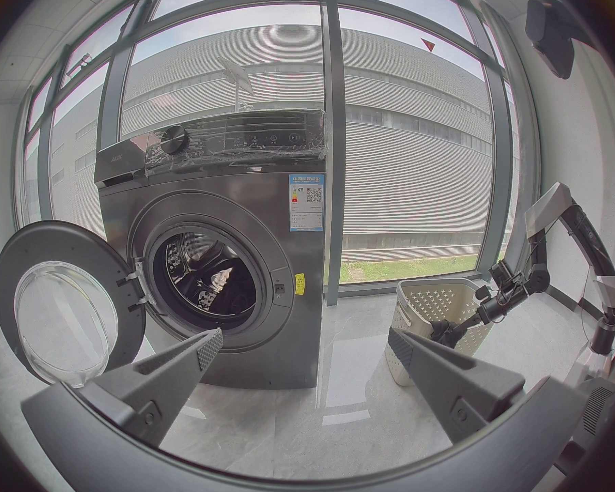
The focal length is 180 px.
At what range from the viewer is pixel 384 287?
1.156 meters

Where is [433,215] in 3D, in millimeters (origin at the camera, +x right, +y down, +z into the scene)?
(865, -205, 1059)

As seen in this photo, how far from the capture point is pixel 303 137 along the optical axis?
287mm

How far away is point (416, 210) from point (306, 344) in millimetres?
1040

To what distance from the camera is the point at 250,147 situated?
0.282m

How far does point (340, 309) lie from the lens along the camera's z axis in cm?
102.2

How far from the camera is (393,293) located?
1159 mm

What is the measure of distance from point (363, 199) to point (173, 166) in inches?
36.40

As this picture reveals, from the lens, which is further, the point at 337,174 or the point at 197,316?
the point at 337,174

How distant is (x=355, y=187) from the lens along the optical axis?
955 mm

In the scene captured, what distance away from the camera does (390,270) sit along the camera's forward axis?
3.861ft

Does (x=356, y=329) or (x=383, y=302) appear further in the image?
(x=383, y=302)

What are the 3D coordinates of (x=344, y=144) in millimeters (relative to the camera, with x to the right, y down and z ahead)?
(183, -486, 770)

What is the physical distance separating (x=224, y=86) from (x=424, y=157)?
128.7 cm

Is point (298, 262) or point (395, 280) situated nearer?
point (298, 262)

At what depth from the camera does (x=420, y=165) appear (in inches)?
36.96

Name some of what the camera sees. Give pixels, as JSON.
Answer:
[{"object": "drum", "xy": [205, 281]}]

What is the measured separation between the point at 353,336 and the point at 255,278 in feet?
2.207
